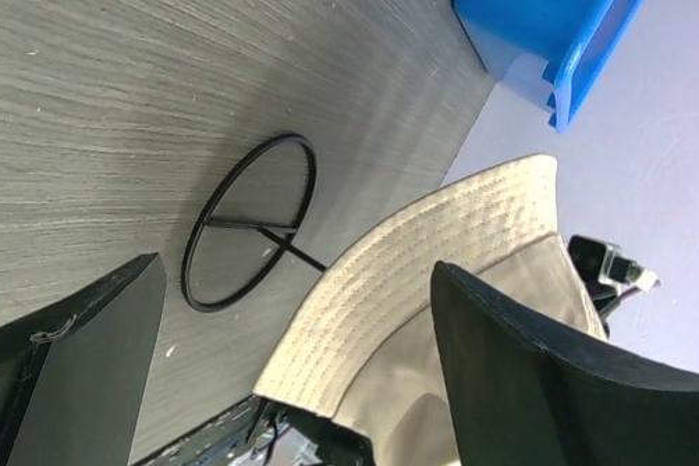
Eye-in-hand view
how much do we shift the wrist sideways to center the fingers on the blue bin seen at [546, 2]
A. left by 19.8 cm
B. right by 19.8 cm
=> B
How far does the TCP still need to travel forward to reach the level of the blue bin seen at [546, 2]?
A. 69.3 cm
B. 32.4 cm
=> B
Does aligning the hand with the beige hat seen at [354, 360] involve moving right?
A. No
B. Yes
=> B
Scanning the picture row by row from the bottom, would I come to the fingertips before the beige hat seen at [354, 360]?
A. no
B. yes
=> A
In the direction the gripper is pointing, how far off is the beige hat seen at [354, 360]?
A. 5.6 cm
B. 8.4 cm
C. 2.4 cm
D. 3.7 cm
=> D
